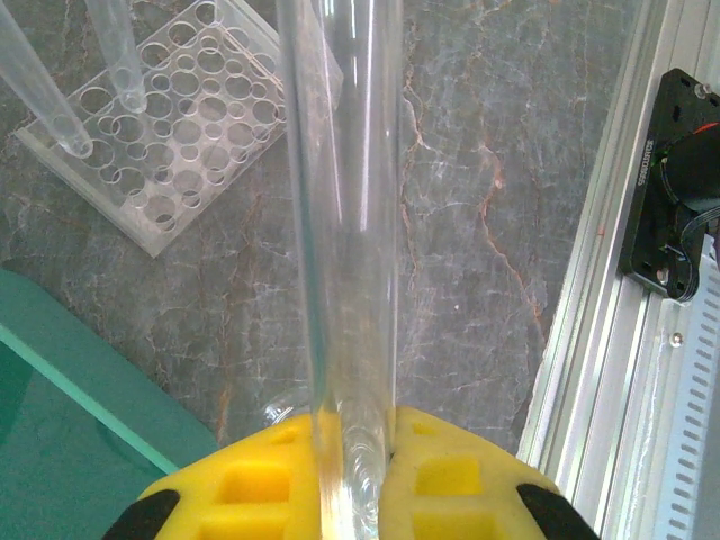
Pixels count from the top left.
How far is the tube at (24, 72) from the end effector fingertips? It measures 7.2 inches.
